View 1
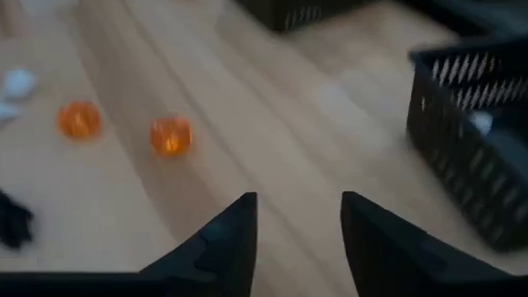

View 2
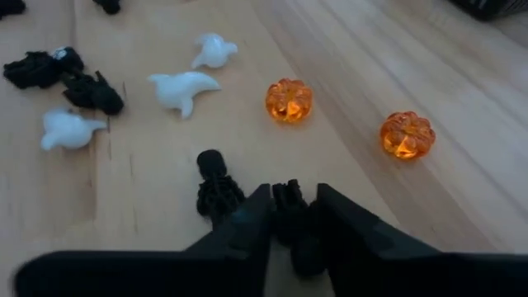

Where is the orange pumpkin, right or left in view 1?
Left
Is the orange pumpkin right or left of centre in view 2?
Right
